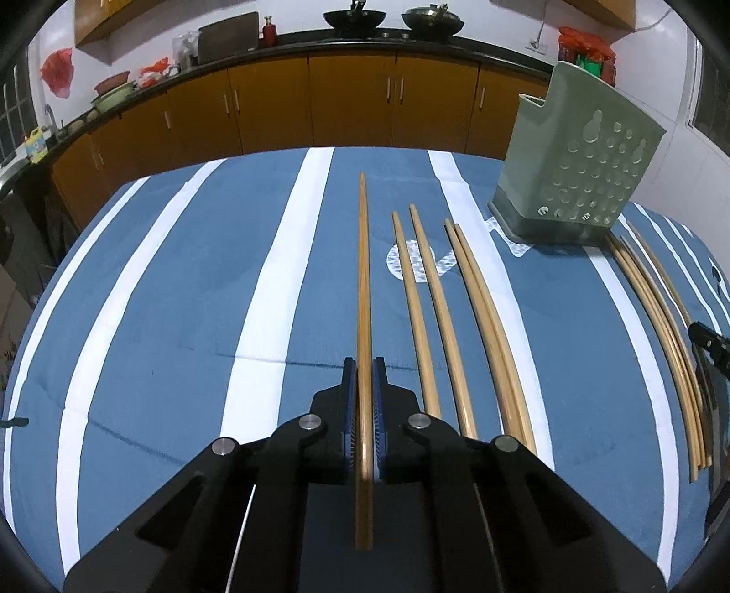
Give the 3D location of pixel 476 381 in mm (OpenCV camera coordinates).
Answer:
(56, 43, 129)

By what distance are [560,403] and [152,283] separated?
0.27 meters

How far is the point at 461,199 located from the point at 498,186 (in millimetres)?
36

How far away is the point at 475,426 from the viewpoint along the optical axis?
0.11 m

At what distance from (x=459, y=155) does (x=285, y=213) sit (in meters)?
0.22

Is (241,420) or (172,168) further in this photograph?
(172,168)

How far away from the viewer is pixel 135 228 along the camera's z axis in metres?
0.21

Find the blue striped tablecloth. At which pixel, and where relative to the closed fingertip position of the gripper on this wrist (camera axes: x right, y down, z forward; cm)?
(182, 283), offset (-12.4, -4.3, 3.3)

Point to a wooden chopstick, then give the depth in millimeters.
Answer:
(363, 273), 169 millimeters

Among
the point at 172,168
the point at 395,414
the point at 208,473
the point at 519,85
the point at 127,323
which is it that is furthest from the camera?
the point at 172,168

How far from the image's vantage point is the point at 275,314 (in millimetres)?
151

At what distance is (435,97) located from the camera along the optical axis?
102.9 cm

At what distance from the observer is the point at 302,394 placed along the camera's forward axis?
0.12 metres

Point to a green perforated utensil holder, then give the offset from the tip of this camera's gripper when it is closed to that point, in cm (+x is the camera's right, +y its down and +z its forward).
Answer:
(574, 163), offset (14.5, -12.6, 0.7)

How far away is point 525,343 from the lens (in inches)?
5.56

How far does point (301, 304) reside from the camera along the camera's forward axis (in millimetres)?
156

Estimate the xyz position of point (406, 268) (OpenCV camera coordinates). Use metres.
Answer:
(0.026, -0.017, 0.172)

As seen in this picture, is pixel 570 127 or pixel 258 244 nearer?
pixel 570 127

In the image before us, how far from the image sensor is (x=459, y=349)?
0.460 ft

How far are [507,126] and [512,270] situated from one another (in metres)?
1.40
